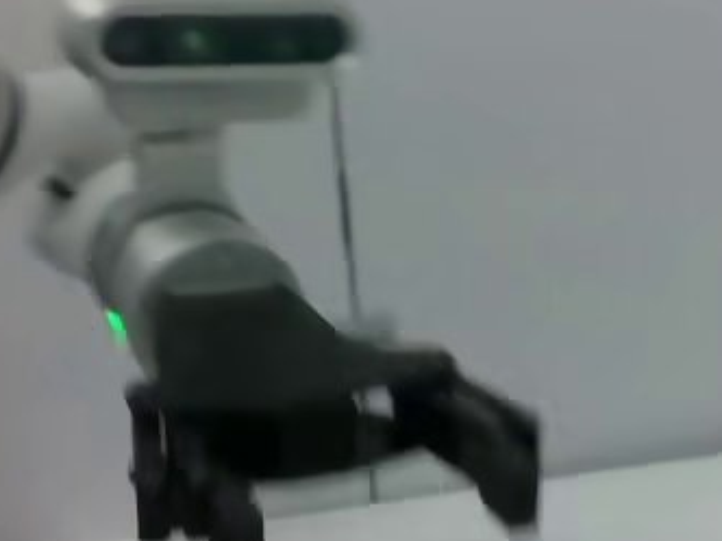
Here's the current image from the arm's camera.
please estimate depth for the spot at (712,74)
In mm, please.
approx. 828 millimeters
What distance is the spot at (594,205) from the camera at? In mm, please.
approx. 833 millimeters
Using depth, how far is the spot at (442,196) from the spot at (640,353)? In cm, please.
approx. 16.8 centimeters
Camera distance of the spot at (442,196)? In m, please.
approx. 0.821 meters
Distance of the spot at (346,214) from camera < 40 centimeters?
nope
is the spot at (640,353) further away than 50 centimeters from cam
yep
